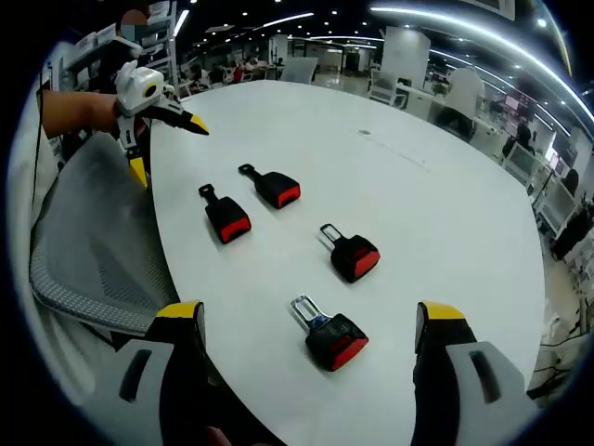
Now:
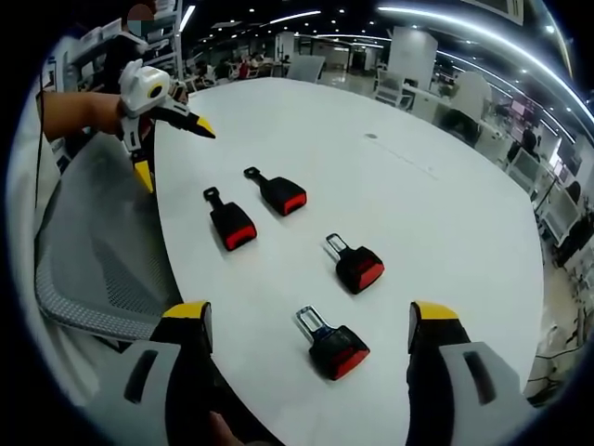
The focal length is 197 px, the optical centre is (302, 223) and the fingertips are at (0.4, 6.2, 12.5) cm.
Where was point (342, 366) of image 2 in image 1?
[339, 356]
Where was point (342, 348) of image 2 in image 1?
[339, 338]
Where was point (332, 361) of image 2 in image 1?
[329, 351]
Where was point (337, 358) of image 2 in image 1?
[334, 347]
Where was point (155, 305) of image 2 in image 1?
[150, 298]
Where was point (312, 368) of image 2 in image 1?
[308, 359]
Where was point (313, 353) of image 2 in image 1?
[309, 343]
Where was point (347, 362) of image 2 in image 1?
[345, 352]
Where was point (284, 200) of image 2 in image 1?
[278, 193]
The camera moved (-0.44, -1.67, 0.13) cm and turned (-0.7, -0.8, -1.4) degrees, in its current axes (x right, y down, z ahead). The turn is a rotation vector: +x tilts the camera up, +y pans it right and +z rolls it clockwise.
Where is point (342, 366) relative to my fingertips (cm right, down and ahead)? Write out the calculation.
In image 1: (339, 356)
Lens distortion: too large to triangulate
Depth ≈ 15.6 cm
Right of the camera ≈ 3.9 cm
Down from the camera ≈ 14.3 cm
From the fingertips = (right, down, depth) − fingertips = (3.9, 14.3, 15.6) − (0.4, 6.2, 12.5) = (3.5, 8.1, 3.1) cm
Between the fingers? no
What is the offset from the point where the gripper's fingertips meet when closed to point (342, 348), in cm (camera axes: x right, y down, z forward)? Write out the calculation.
In image 1: (339, 338)
Lens distortion: too large to triangulate
Depth ≈ 16.8 cm
Right of the camera ≈ 4.0 cm
Down from the camera ≈ 12.7 cm
From the fingertips = (right, down, depth) − fingertips = (4.0, 12.7, 16.8) − (0.4, 6.2, 12.5) = (3.6, 6.5, 4.3) cm
Between the fingers? no
